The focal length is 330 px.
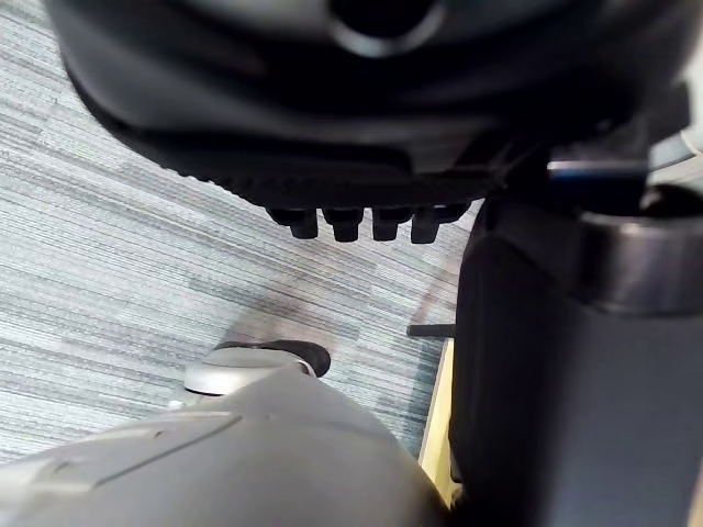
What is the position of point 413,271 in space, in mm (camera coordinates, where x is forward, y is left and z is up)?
(594, -90, 17)

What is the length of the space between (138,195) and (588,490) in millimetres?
558

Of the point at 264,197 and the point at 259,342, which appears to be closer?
the point at 264,197

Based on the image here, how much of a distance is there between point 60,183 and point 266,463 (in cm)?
54.0

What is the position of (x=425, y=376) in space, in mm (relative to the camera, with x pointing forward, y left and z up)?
(594, -112, -173)

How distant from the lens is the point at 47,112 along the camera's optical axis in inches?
16.64

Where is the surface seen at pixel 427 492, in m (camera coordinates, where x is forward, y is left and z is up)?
(0.072, -0.014, -0.047)

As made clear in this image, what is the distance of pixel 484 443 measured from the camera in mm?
52

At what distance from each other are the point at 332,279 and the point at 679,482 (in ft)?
1.685

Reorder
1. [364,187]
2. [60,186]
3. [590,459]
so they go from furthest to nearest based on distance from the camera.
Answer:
[60,186], [364,187], [590,459]

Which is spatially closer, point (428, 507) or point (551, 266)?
point (551, 266)

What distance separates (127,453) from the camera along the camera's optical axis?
8.1 cm

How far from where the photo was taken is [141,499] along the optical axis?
61 mm

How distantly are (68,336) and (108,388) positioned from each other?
0.274 feet

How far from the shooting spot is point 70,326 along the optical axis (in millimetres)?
427

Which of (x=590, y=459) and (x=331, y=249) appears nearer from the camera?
(x=590, y=459)

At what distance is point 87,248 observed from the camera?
17.16 inches

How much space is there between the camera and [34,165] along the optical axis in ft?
1.370

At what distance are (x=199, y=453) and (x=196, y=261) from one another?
45.2 centimetres

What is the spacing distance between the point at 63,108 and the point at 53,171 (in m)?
0.087

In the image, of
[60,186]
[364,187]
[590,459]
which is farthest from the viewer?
[60,186]

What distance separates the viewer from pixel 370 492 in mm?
69

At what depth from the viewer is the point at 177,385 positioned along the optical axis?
0.463 m
